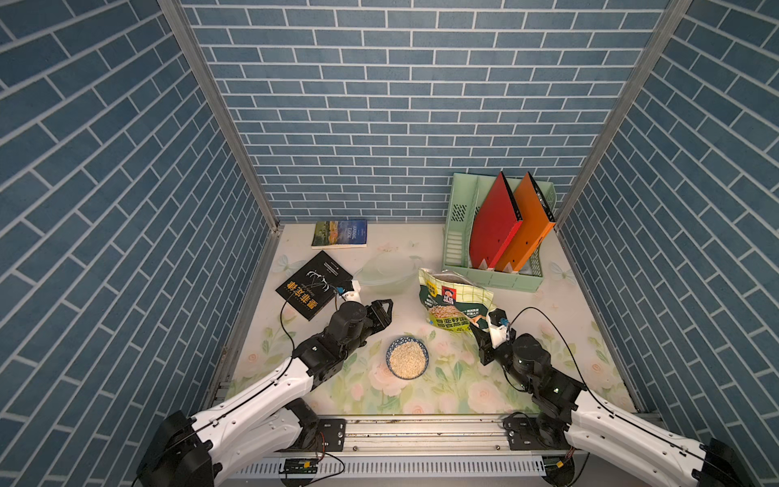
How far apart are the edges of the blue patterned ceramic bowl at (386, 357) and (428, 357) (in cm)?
11.7
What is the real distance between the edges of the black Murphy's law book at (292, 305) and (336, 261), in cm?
20.2
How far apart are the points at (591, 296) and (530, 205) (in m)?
0.457
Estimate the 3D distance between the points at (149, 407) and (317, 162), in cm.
80.5
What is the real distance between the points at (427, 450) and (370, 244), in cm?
68.1
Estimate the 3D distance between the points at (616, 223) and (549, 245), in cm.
26.5
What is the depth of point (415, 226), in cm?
123.4
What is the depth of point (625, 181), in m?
0.903
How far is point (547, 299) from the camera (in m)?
1.027
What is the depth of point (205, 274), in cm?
84.5
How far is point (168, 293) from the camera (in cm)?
70.5
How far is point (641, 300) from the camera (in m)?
0.837
